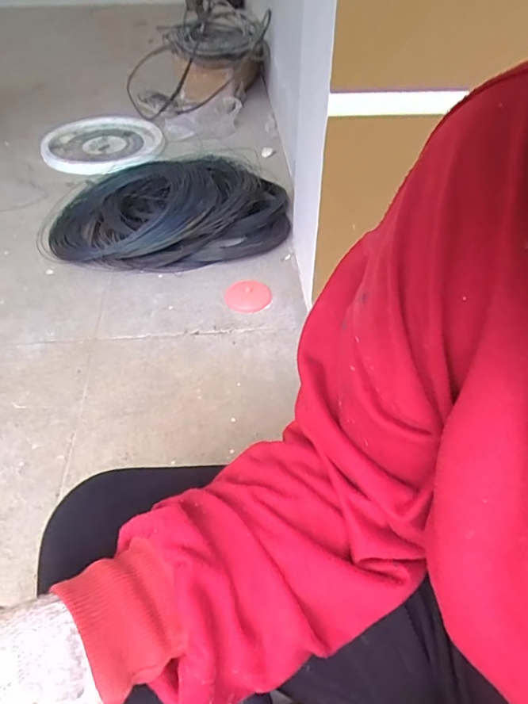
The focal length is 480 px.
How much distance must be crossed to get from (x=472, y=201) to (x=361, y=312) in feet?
0.28

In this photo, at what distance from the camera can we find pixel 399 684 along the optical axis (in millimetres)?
316

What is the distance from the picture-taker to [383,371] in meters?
0.26

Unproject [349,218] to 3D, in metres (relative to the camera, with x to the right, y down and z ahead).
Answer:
(0.123, -0.193, 0.686)

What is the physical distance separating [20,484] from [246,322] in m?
0.40

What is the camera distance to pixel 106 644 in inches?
8.98

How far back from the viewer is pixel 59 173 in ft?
3.53

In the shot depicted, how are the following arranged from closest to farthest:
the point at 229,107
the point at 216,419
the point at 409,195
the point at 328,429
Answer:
1. the point at 409,195
2. the point at 328,429
3. the point at 216,419
4. the point at 229,107

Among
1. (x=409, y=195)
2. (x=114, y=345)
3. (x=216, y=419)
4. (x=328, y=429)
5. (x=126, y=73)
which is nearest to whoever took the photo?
(x=409, y=195)

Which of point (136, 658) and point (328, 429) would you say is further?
point (328, 429)

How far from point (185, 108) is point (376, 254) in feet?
4.06

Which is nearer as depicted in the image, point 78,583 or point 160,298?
point 78,583

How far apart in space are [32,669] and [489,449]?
22.3 cm

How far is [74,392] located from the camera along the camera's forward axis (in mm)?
666

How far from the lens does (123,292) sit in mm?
812

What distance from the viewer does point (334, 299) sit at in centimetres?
31.1

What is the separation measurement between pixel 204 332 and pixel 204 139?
0.66m

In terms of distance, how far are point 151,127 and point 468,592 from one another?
1245 mm

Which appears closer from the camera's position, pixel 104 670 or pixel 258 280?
pixel 104 670

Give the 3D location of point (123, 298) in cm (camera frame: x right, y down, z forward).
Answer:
(-23.7, -9.0, 80.2)

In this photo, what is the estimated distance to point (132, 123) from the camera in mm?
1200

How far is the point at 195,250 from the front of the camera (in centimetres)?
83.8

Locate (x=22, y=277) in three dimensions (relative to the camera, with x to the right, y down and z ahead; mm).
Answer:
(-415, -127, 818)
